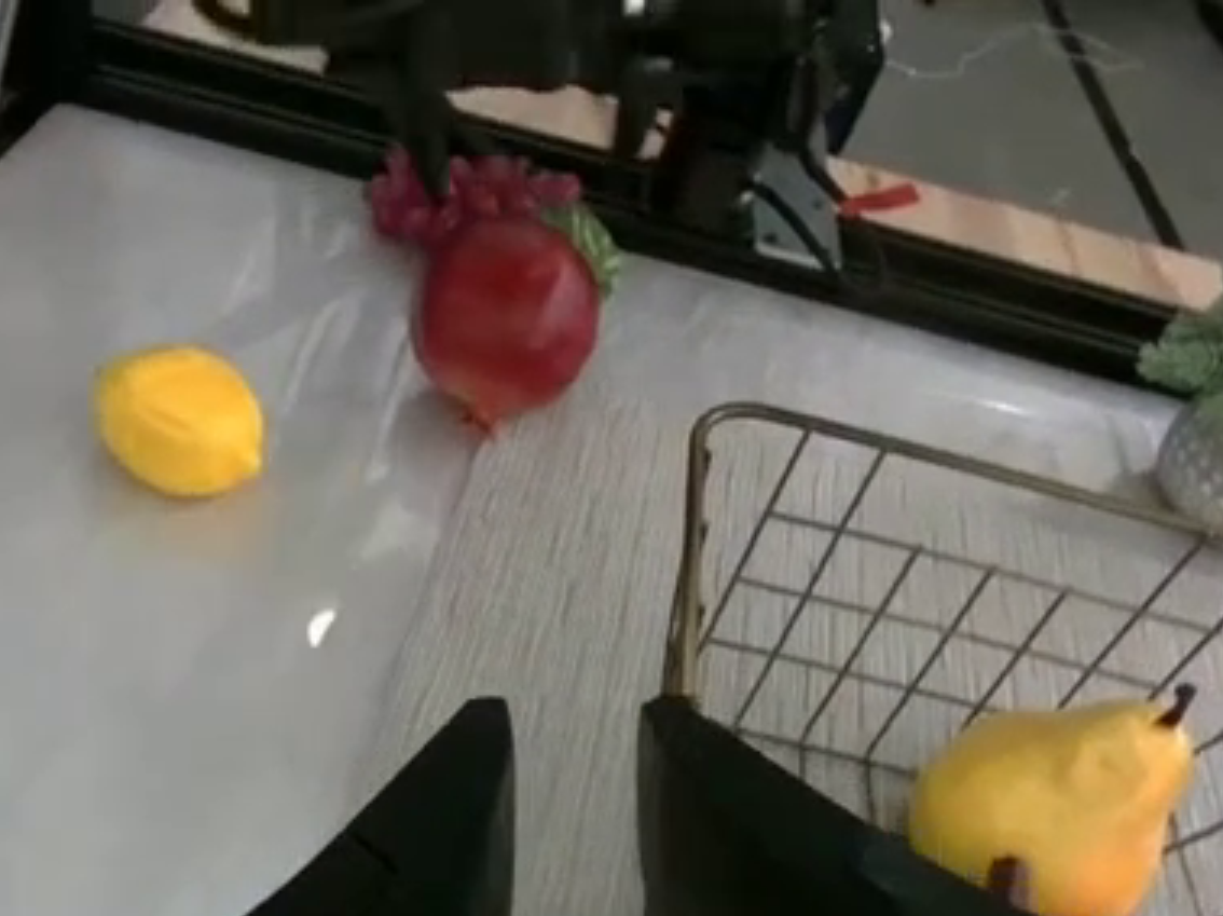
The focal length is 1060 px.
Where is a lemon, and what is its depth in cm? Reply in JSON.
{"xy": [182, 419], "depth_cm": 38.0}
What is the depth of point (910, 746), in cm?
39.1
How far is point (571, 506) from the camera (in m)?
0.44
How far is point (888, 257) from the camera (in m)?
0.59
